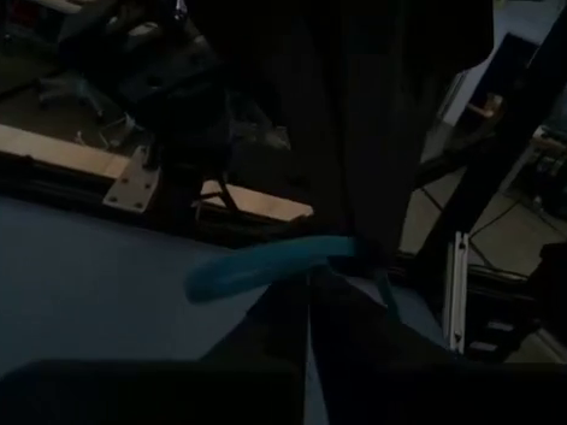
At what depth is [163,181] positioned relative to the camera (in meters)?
0.48

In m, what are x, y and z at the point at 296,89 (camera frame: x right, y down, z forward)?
(0.003, -0.027, 0.086)

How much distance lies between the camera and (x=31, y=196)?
453mm

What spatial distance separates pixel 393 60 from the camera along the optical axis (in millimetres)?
81

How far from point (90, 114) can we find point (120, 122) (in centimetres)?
21.4

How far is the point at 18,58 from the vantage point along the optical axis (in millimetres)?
3329

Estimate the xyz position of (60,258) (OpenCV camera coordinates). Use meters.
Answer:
(-0.226, 0.046, 0.387)

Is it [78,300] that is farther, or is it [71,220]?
[71,220]

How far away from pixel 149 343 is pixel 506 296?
52.9cm

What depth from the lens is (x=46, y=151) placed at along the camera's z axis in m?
0.55

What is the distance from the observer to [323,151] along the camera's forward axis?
0.264 feet

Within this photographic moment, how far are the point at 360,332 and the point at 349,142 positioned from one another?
0.04 meters

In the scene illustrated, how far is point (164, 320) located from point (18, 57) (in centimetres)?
399.6

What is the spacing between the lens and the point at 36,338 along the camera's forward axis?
0.997ft

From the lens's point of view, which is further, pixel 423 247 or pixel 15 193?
pixel 423 247

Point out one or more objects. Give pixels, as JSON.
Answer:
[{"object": "band", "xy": [272, 261]}]

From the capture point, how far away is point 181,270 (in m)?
0.43
